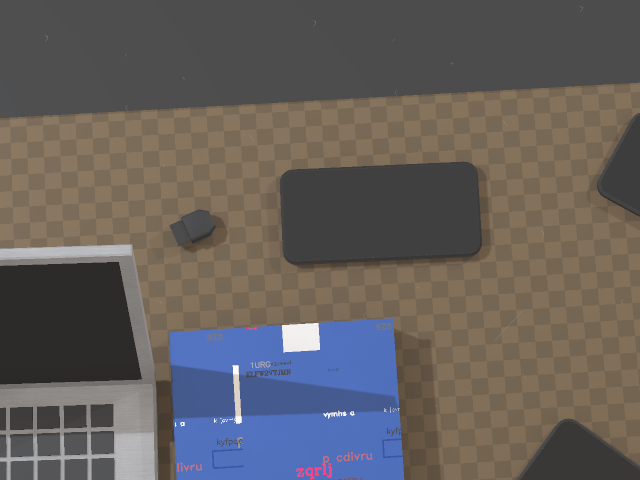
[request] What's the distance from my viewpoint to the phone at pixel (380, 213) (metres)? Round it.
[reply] 1.5 m
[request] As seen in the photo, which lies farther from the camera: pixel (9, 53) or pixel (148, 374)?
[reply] pixel (9, 53)
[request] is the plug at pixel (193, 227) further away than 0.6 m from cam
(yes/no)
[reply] yes
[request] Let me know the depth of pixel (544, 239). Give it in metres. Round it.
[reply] 1.5 m
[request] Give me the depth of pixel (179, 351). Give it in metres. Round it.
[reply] 1.5 m
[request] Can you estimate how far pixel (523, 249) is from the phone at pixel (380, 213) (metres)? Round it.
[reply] 0.1 m
